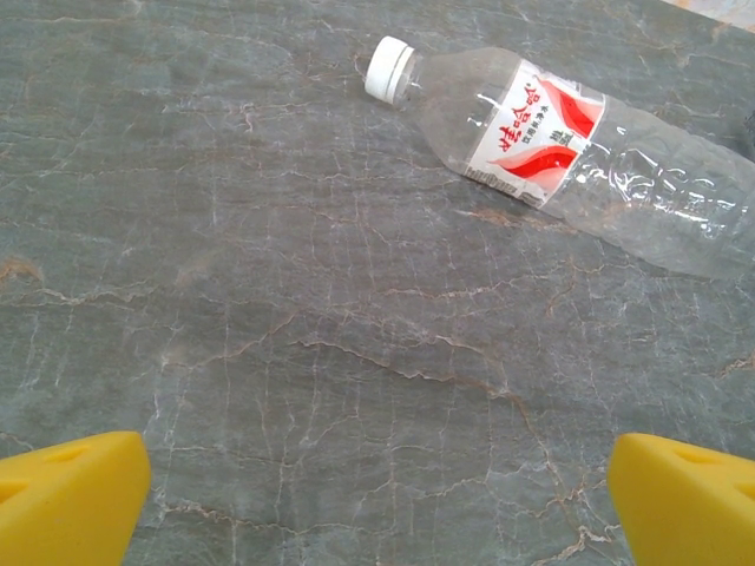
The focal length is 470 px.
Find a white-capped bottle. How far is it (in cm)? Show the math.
Position in the image: (664, 193)
Endpoints: (542, 209), (595, 91)
Size in the image = √((595 − 542)² + (209 − 91)²) = 129 px
Physical size ≈ 6.4 cm
Depth = focal length × physical size / size in the image = 470 × 6.4 / 129 = 23.3 cm
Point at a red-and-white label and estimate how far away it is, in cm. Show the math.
Position in the image: (544, 124)
Endpoints: (508, 193), (564, 81)
Size in the image = √((564 − 508)² + (193 − 81)²) = 125 px
Physical size ≈ 6.2 cm
Depth = focal length × physical size / size in the image = 470 × 6.2 / 125 = 23.3 cm
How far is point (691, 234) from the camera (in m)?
0.232
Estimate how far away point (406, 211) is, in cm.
25.8
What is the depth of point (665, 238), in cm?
23.8
